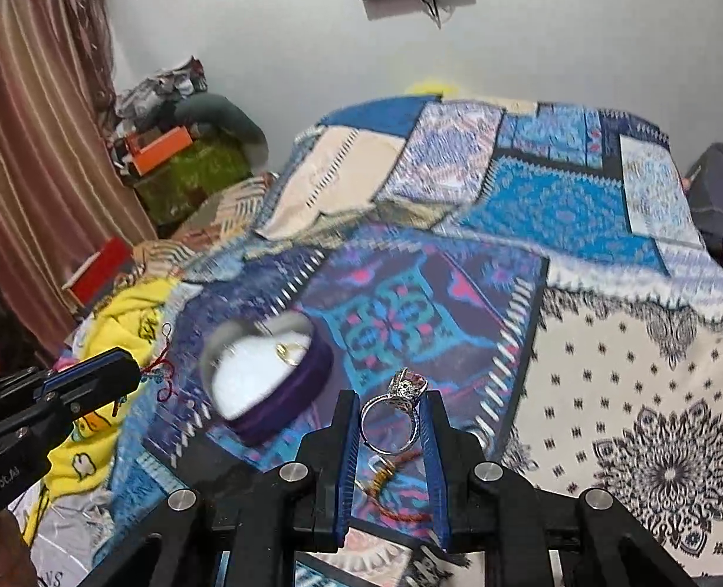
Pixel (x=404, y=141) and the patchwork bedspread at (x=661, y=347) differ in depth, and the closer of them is the patchwork bedspread at (x=661, y=347).
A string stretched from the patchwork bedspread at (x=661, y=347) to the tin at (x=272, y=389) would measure 27.1 cm.
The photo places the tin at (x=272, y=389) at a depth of 22.5 cm.
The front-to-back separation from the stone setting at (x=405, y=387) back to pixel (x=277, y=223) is 43.5 cm.
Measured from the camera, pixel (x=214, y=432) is 24.7 cm away.
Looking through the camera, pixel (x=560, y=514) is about 6.0 cm away.
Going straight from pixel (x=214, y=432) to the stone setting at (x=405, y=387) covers 17.7 cm.
